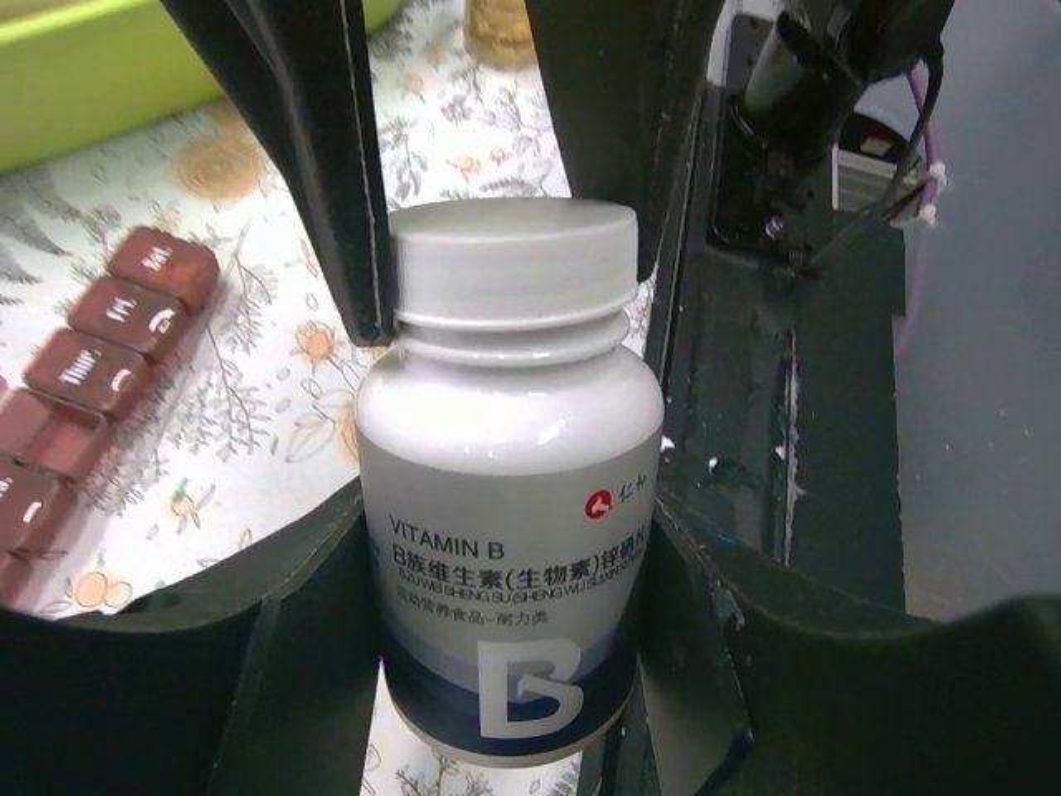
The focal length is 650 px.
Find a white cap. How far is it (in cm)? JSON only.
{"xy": [484, 264], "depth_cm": 8.1}
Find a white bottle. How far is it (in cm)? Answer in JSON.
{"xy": [509, 422], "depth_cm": 8.7}
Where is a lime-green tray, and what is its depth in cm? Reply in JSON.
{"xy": [93, 70], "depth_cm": 28.3}
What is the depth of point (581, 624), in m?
0.10
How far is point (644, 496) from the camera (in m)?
0.10
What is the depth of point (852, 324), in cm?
34.5
